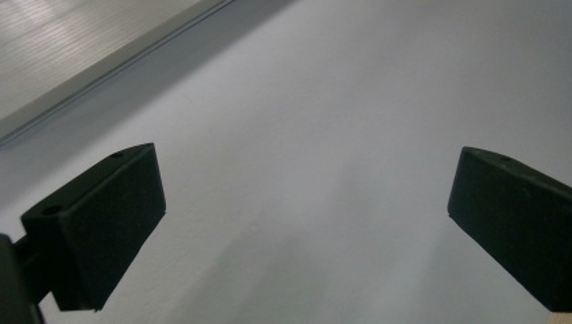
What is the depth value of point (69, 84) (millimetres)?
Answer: Maybe 177 millimetres.
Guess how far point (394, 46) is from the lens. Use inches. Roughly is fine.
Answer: The camera is 9 inches from point (394, 46).
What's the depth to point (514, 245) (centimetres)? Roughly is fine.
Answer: 7 centimetres or so.
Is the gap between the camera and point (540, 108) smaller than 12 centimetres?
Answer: No
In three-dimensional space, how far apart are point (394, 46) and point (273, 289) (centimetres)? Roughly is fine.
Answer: I'd say 19 centimetres.
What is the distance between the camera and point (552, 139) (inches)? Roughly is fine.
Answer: 7 inches, roughly.
